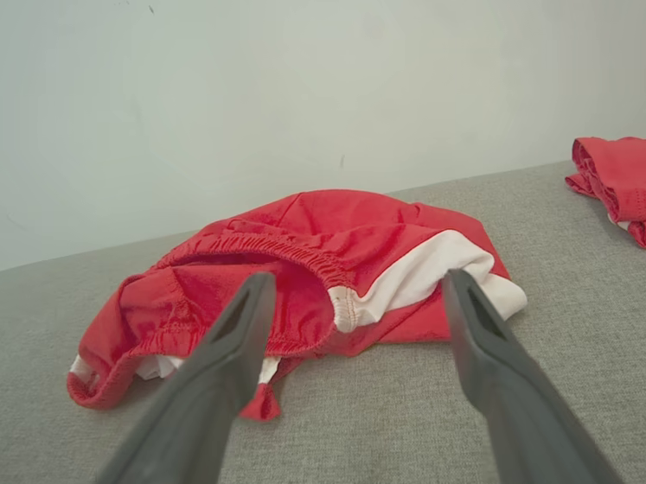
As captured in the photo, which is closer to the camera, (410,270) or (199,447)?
(199,447)

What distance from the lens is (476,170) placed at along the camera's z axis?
1.924 ft

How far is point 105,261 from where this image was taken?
49.0cm

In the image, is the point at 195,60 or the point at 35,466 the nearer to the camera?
the point at 35,466

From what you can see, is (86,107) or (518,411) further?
(86,107)

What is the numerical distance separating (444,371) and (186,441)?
16.8cm

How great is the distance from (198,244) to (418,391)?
158 millimetres

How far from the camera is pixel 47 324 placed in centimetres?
37.9

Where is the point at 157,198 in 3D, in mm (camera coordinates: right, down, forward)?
(-258, -68, 704)

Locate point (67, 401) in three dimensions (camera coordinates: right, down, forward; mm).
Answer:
(-163, 103, 279)

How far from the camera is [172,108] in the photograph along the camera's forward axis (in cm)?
63.4

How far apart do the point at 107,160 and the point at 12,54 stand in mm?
181

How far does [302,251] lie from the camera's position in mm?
241

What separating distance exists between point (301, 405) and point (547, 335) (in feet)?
0.445

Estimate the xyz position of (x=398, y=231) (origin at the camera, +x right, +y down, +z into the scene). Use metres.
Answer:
(0.047, -0.007, 0.258)

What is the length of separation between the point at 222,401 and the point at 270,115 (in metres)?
0.574

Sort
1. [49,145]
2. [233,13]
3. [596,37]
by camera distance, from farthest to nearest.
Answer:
[49,145] → [233,13] → [596,37]

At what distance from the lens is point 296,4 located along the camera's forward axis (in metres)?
0.544

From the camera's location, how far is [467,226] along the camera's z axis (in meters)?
0.269

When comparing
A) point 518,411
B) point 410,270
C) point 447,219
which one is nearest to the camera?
point 518,411

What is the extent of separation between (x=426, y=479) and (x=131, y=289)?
18.3 centimetres

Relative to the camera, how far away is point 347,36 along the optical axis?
1.797 ft

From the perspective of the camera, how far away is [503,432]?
0.068m
